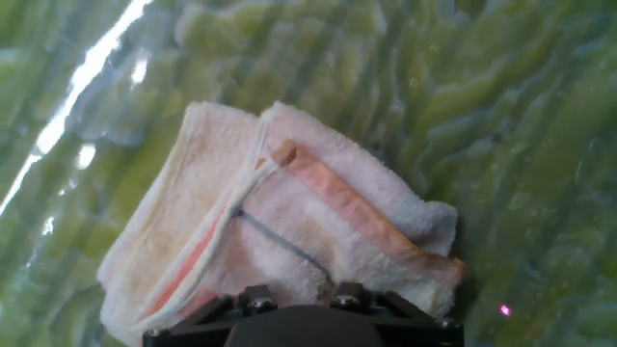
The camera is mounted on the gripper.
Give me the depth of pixel (x=286, y=26).

278 mm

depth from camera for pixel (x=263, y=101)

278 mm

Find the distance between pixel (x=266, y=29) and the camera.

278 mm

